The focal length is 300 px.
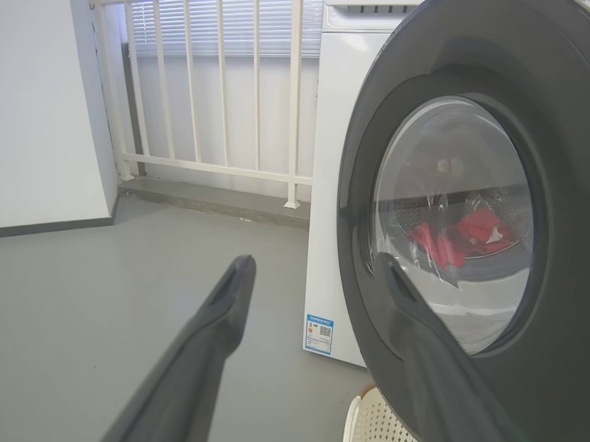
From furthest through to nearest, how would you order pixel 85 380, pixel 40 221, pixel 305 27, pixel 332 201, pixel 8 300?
1. pixel 40 221
2. pixel 305 27
3. pixel 8 300
4. pixel 85 380
5. pixel 332 201

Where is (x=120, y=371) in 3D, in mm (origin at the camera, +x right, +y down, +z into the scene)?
(-393, 339, 699)

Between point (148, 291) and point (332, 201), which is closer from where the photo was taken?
point (332, 201)

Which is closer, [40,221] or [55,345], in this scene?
[55,345]

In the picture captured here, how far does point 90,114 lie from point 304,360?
1.422 metres

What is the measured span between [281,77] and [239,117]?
0.273 meters

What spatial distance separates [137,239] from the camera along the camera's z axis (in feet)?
4.332

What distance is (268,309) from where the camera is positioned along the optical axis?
904 millimetres

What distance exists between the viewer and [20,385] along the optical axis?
2.142 feet

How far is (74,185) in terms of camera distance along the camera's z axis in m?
1.440

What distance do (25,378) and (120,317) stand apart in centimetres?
24.0

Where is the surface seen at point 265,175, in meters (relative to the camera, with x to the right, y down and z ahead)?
(-0.140, -0.215, 1.443)

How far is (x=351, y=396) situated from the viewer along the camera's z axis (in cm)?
63.5

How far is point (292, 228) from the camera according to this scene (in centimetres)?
143.8

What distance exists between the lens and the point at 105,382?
2.204 feet

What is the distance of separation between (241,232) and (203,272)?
33.5 centimetres

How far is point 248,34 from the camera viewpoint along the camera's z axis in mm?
1208

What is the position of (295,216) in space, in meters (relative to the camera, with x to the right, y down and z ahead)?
(0.006, -0.021, 1.405)

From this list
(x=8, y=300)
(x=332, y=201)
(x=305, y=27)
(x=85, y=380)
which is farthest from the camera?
(x=305, y=27)

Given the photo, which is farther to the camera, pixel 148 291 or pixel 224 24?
pixel 224 24

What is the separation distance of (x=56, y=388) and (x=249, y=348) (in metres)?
0.408

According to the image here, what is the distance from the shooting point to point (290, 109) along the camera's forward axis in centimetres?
123.7

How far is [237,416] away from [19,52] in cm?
155.3
